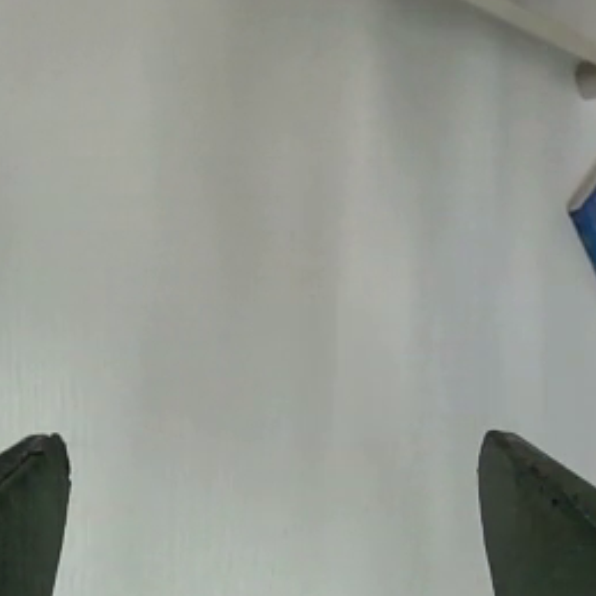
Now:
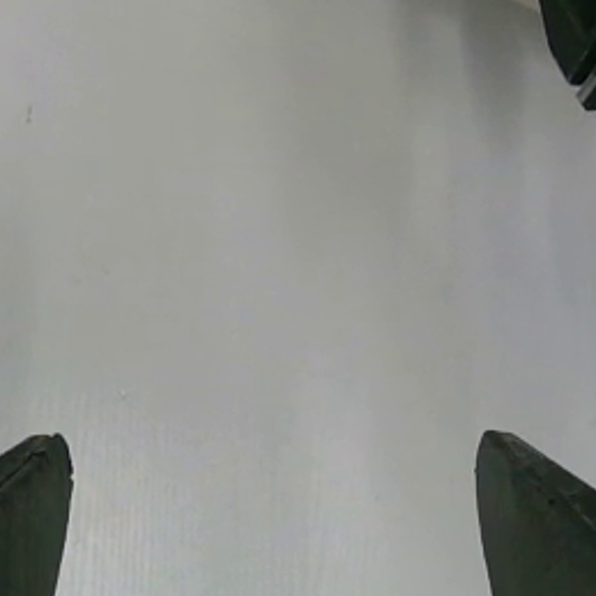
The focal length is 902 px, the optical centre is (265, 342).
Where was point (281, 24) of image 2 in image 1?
[186, 16]
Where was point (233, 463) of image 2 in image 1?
[129, 515]
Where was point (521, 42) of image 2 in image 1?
[451, 28]
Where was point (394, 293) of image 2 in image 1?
[308, 314]
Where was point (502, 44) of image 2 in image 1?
[431, 31]
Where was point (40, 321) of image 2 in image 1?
out of view
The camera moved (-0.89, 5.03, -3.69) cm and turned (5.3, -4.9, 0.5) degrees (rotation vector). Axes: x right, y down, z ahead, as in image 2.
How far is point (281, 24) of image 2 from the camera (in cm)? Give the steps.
In image 1: (186, 16)
Lens distortion: small
Without the rotation = (186, 16) rotated by (-5.3, 4.9, -0.5) degrees = (262, 109)
Parallax in y = 109 - 24 = 85 px
Pixels from centre = 109 - 342 = -233 px
Depth = (focal length * move down - pixels from centre * move ahead) / parallax = (902 * 5.03 - (-233) * (-3.69)) / 85 = (4537.06 - 859.77) / 85 = 3677.29 / 85 = 43.3 cm
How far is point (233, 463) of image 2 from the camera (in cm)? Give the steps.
In image 1: (129, 515)
Lens distortion: small
Without the rotation = (129, 515) rotated by (-5.3, 4.9, -0.5) degrees = (207, 602)
Parallax in y = 602 - 463 = 139 px
Pixels from centre = 602 - 342 = 260 px
Depth = (focal length * move down - pixels from centre * move ahead) / parallax = (902 * 5.03 - 260 * (-3.69)) / 139 = (4537.06 - (-959.4)) / 139 = 5496.46 / 139 = 39.5 cm
